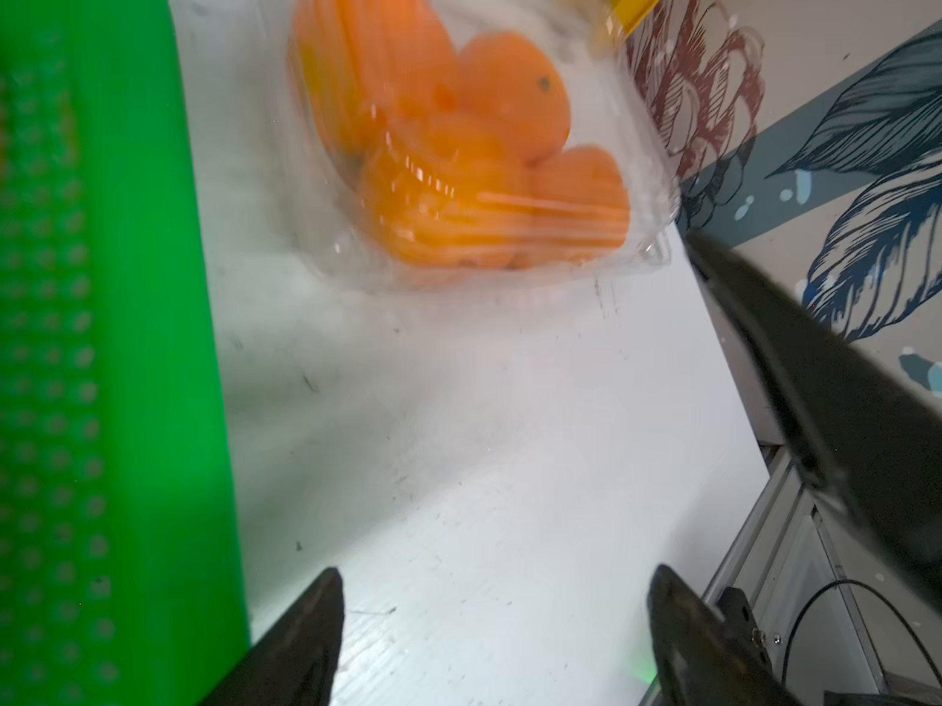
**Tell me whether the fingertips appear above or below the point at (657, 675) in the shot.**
above

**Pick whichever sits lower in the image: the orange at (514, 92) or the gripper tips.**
the gripper tips

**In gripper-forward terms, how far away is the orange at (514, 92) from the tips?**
about 7.0 inches

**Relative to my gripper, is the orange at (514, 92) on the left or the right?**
right

